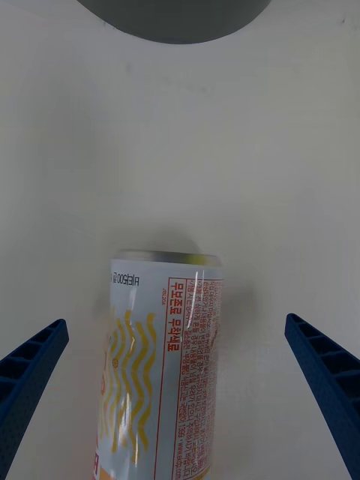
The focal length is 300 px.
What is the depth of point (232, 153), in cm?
17.7
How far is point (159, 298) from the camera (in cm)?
11.3
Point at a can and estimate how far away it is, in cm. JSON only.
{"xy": [160, 360], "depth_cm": 11.1}
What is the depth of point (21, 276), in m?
0.152
